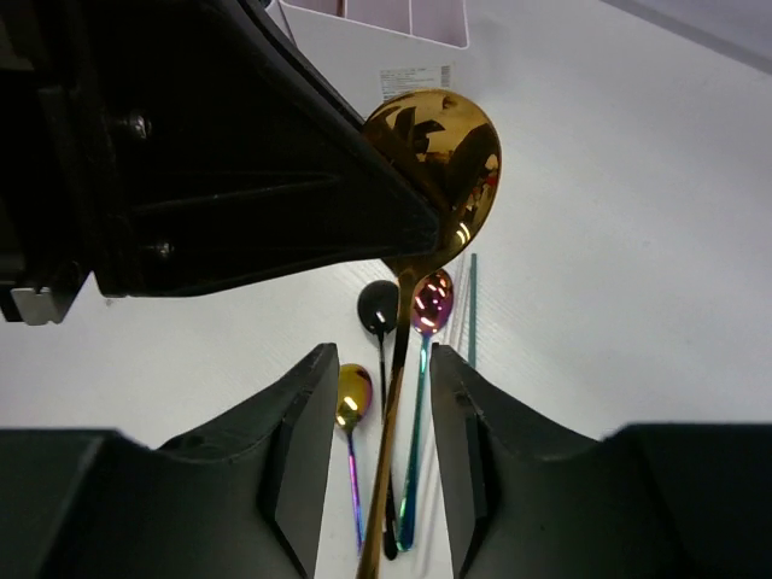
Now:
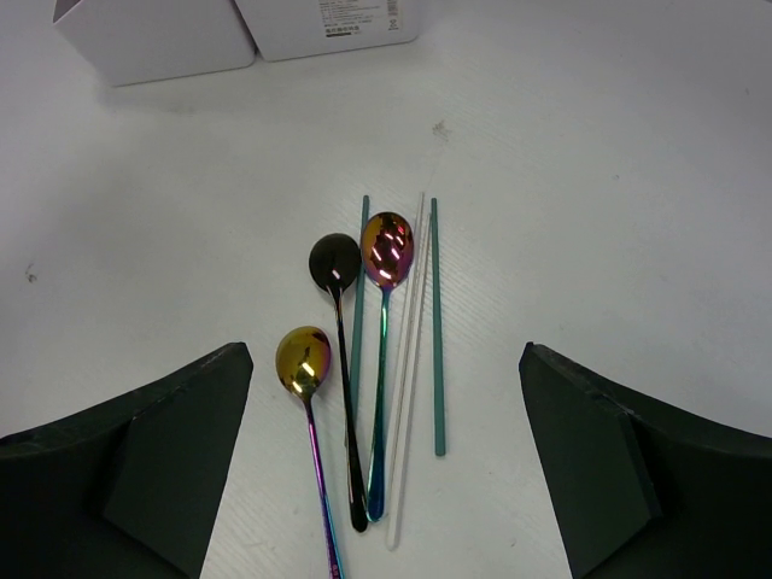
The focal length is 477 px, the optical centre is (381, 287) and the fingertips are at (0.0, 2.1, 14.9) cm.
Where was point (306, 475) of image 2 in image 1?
[344, 503]
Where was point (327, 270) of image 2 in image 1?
[373, 314]
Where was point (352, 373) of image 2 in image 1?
[390, 410]
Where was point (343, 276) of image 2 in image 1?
[387, 320]
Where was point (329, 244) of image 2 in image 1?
[376, 289]
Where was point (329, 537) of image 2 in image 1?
[361, 560]
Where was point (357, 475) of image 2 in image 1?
[391, 506]
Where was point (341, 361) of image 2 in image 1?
[382, 398]
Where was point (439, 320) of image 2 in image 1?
[474, 367]
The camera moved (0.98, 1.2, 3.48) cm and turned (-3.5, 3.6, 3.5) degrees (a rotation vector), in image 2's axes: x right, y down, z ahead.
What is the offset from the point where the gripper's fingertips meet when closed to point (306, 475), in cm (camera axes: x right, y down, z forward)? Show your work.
Same point in image 1: (344, 503)
Lens distortion: small
Corrected for the turn = (344, 503) rotated by (3.5, -3.6, -3.5) degrees = (327, 473)
Disparity in x = 327 - 306 = 21 px
Pixels from centre = 327 - 381 = -54 px
Depth = (focal length · move right - pixels from centre · move ahead) / disparity = (477 · 0.98 - (-54) · 3.48) / 21 = (467.46 - (-187.92)) / 21 = 655.38 / 21 = 31.2 cm
Right of the camera = (x - centre x) · depth / focal length = (306 - 381) · 31.2 / 477 = -4.9 cm
Down from the camera = (y - centre y) · depth / focal length = (475 - 287) · 31.2 / 477 = 12.3 cm
From the fingertips = (right, down, depth) - fingertips = (-4.9, 12.3, 31.2) - (0.0, 2.1, 14.9) = (-4.9, 10.2, 16.3) cm
Between the fingers? no
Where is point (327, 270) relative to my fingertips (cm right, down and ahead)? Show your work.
Same point in image 1: (373, 314)
Lens distortion: small
Corrected for the turn = (373, 314) rotated by (3.5, -3.6, -3.5) degrees = (344, 286)
Disparity in x = 344 - 327 = 17 px
Pixels from centre = 344 - 381 = -37 px
Depth = (focal length · move right - pixels from centre · move ahead) / disparity = (477 · 0.98 - (-37) · 3.48) / 17 = (467.46 - (-128.76)) / 17 = 596.22 / 17 = 35.1 cm
Right of the camera = (x - centre x) · depth / focal length = (327 - 381) · 35.1 / 477 = -4.0 cm
Down from the camera = (y - centre y) · depth / focal length = (270 - 287) · 35.1 / 477 = -1.3 cm
From the fingertips = (right, down, depth) - fingertips = (-4.0, -1.3, 35.1) - (0.0, 2.1, 14.9) = (-4.0, -3.4, 20.2) cm
Between the fingers? no
